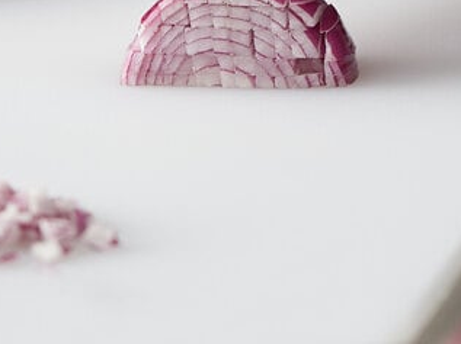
The estimated depth of the sliced onion half at (x=242, y=37) from the camera is 91 cm.
